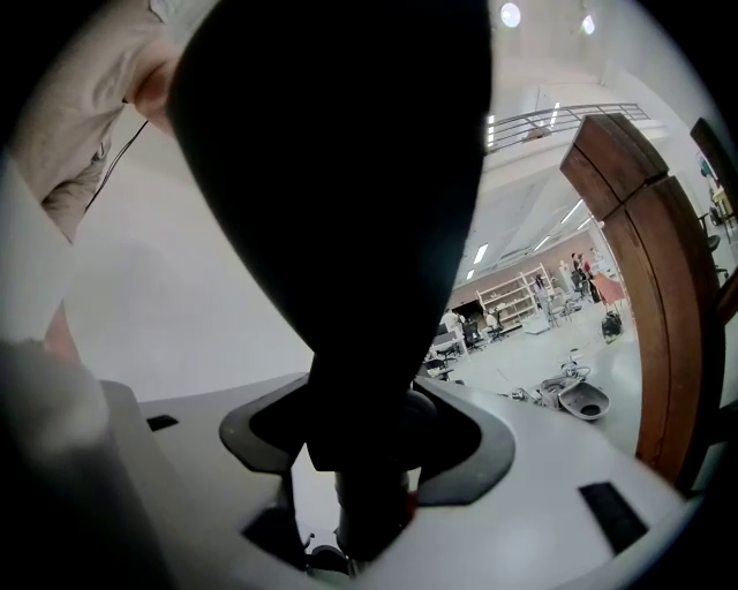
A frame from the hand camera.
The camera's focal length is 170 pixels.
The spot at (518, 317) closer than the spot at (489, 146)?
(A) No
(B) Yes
A
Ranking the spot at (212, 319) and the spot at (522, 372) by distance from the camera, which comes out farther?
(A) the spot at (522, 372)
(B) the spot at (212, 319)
A
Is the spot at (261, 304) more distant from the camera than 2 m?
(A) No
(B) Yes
A
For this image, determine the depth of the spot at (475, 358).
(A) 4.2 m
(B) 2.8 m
A
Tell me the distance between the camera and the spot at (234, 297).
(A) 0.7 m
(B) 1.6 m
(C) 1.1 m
A
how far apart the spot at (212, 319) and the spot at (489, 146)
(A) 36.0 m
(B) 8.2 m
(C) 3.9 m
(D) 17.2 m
C
